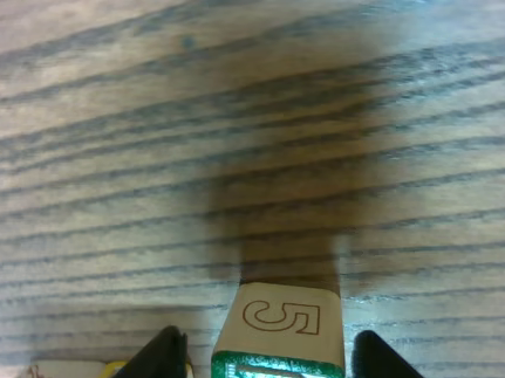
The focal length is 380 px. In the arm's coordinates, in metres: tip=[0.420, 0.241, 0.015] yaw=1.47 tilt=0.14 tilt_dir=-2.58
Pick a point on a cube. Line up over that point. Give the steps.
Cube: pixel (277, 364)
Where the gripper would land: (279, 348)
Error right in the picture ≈ 0.000 m
Error up in the picture ≈ 0.003 m
Picture right, in the arm's axes = (cos(yaw), sin(yaw)) = (cos(1.47), sin(1.47)) = (0.101, 0.995)
Picture up, in the arm's axes = (-sin(yaw), cos(yaw)) = (-0.995, 0.101)
Move = error right × picture right + error up × picture up = 0.000 × (0.101, 0.995) + 0.003 × (-0.995, 0.101) = (-0.003, 0.000) m
Target = tip + move = (0.420, 0.241) + (-0.003, 0.000) = (0.417, 0.241) m
Length of the move = √((-0.003)² + 0.000²) = 0.003 m
Already lined up (within 0.02 m)? 0.003 < 0.02, so yes
